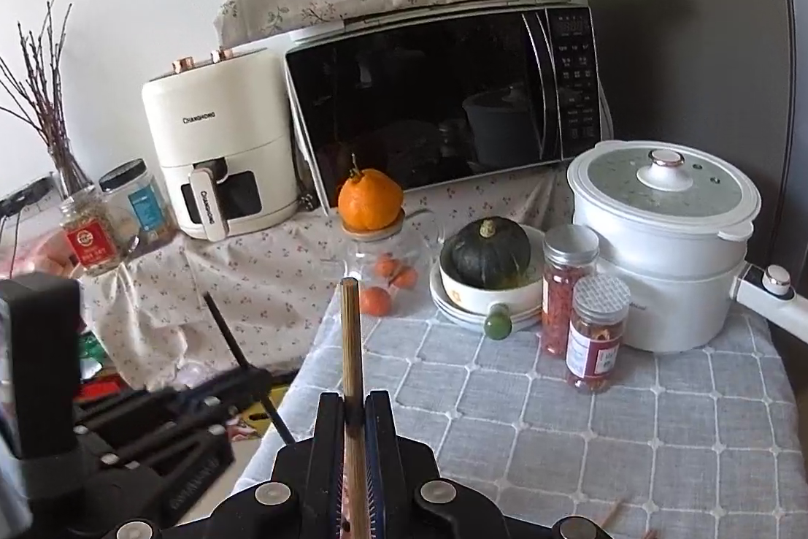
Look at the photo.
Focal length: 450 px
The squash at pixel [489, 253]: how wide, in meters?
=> around 0.104 m
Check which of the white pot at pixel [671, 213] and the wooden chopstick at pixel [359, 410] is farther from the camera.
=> the white pot
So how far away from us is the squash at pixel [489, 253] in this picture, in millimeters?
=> around 511 mm
